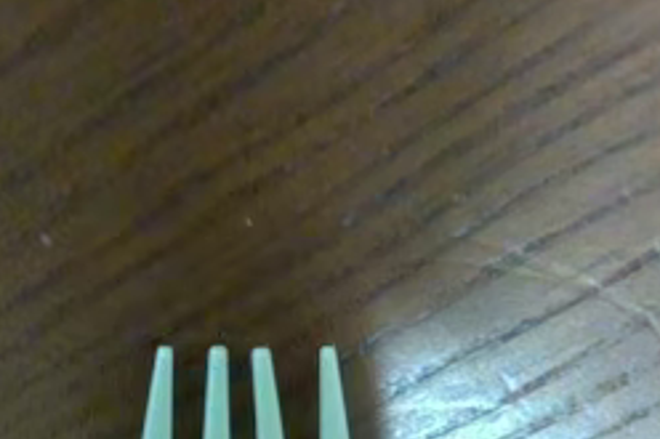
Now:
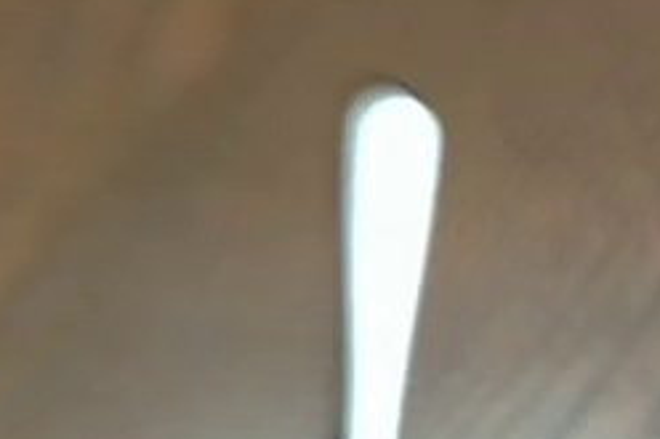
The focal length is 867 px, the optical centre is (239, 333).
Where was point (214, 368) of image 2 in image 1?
[492, 206]
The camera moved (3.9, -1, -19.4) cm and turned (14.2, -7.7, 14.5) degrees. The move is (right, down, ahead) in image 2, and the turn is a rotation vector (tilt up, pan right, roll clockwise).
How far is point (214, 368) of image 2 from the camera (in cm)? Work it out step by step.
Match in image 1: (492, 206)
Lens distortion: small
Without the rotation = (492, 206) rotated by (-14.2, 7.7, -14.5) degrees = (604, 343)
Disparity in x = 604 - 214 = 390 px
Pixels from centre = 604 - 239 = 365 px
Depth = (focal length * move right - pixels from centre * move ahead) / disparity = (867 * 3.9 - 365 * (-19.4)) / 390 = (3381.3 - (-7081)) / 390 = 10462.3 / 390 = 26.8 cm
